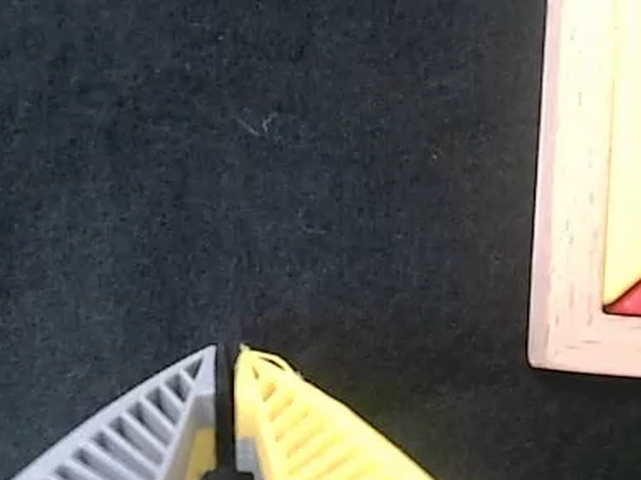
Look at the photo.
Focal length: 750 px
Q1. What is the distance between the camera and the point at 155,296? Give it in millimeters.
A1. I'd estimate 134 millimetres.

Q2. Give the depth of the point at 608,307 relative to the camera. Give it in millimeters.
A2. The depth is 136 millimetres.

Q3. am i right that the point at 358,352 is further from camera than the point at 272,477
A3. Yes.

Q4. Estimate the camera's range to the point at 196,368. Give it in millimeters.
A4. I'd estimate 121 millimetres.

